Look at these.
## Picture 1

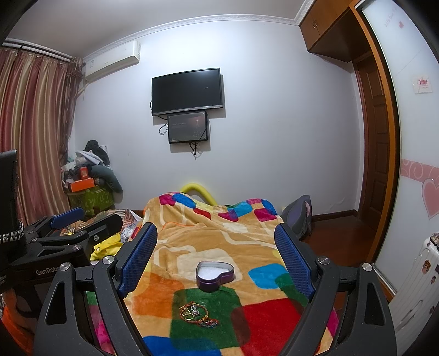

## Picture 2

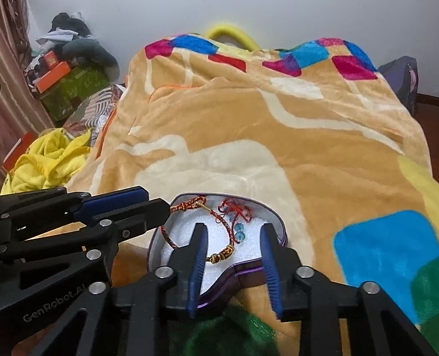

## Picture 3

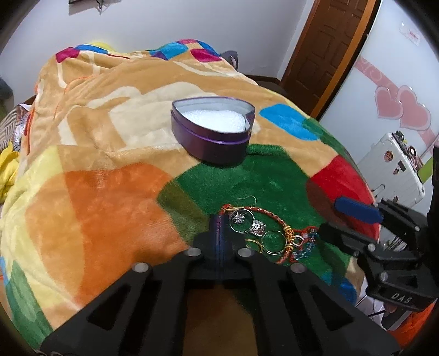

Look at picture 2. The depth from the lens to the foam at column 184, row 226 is 0.6 feet.
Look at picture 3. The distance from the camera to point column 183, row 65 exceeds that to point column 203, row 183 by 0.5 feet.
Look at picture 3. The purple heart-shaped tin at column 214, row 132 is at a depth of 0.5 feet.
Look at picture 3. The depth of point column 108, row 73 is 0.7 feet.
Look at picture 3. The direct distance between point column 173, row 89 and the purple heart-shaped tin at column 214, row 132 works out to 0.5 feet.
